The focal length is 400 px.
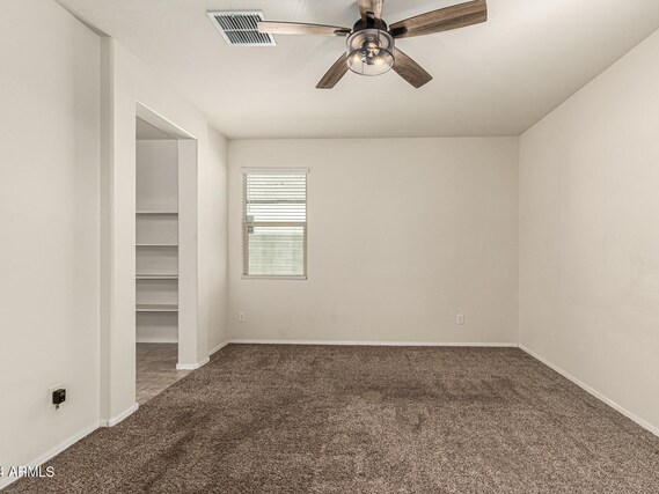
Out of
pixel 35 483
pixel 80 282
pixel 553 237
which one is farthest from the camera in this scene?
pixel 553 237

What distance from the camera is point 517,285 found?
5.04m

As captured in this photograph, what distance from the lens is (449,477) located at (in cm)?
211

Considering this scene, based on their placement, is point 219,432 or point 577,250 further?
point 577,250

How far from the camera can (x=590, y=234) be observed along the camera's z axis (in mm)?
3350

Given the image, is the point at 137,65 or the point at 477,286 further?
the point at 477,286

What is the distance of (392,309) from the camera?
5155 millimetres

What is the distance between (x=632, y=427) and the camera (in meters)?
2.66

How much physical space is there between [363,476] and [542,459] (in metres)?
1.05

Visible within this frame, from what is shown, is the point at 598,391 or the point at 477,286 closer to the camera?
the point at 598,391

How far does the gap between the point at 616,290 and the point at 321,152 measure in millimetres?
3586

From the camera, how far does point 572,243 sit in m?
3.65

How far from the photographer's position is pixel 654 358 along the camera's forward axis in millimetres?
2578

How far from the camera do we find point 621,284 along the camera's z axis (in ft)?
9.60

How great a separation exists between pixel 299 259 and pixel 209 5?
3.33 meters

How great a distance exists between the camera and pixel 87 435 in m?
2.64

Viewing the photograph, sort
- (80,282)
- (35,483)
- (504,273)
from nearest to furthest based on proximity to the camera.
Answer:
1. (35,483)
2. (80,282)
3. (504,273)

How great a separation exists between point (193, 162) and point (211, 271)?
4.11 ft

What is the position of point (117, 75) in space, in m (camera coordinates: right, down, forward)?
(-1.48, -1.20, 2.88)

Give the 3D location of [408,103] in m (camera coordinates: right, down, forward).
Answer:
(0.77, -1.40, 3.91)

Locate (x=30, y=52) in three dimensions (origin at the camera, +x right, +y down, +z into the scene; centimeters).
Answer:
(-163, -106, 226)

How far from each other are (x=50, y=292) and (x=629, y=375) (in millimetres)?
3853

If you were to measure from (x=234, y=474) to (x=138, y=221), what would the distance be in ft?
13.7
